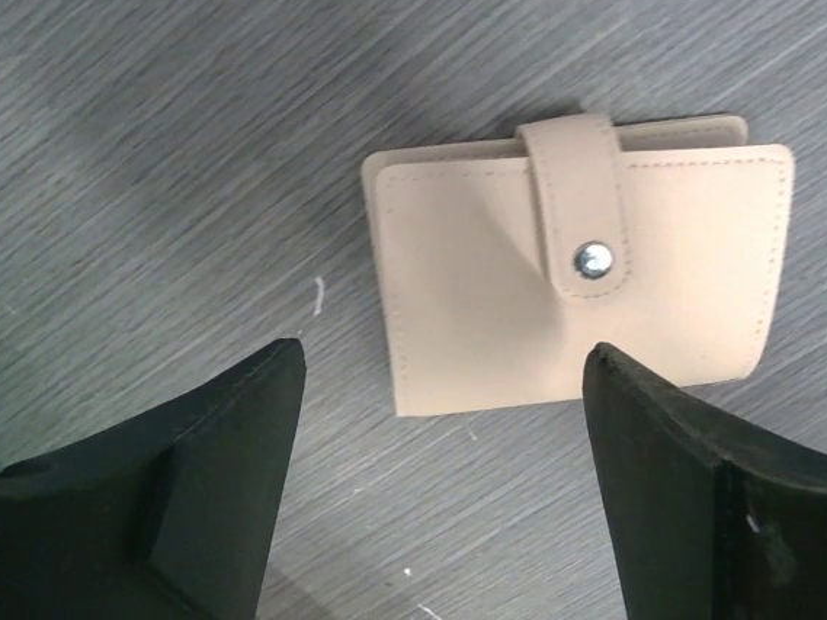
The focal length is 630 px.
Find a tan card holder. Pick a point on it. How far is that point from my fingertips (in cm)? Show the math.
Where the fingertips would meet: pixel (438, 355), depth ≈ 14.9 cm
Tan card holder: pixel (573, 235), depth ≈ 15.2 cm
Ahead = object depth − fingertip depth = 15.2 − 14.9 = 0.3 cm
Right of the fingertips ≈ 3.2 cm
Down from the fingertips ≈ -2.9 cm
Straight-line distance = √(ahead² + right² + down²) = √(0.3² + 3.2² + (-2.9)²) = 4.3 cm
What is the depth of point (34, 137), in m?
0.156
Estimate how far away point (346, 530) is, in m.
0.214
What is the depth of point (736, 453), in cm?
7.9
